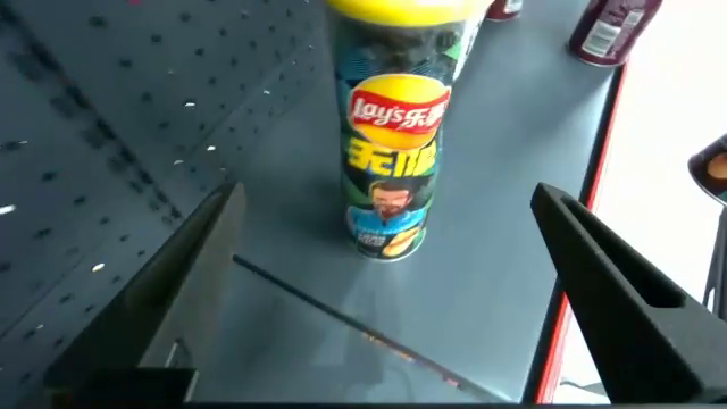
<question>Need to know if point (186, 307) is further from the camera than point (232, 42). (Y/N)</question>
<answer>N.</answer>
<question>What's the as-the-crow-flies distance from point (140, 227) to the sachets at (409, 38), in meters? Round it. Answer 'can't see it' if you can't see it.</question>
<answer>can't see it</answer>
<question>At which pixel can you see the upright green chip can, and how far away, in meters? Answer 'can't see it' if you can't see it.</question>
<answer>(392, 136), 0.18 m</answer>
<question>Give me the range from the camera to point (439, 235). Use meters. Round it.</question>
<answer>0.31 m.</answer>
